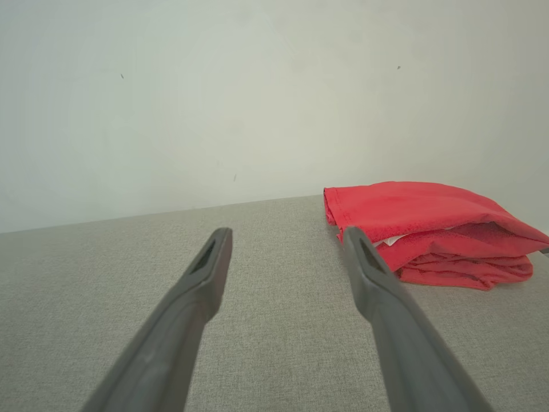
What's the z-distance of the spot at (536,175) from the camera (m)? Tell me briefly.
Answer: 0.641 m.
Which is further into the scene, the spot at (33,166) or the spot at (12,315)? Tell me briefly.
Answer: I'd go with the spot at (33,166).
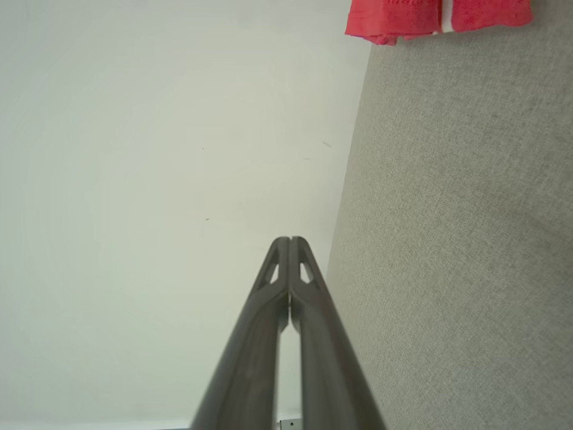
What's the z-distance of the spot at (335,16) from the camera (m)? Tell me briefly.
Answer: 0.444 m.
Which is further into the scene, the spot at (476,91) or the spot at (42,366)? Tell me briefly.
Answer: I'd go with the spot at (42,366).
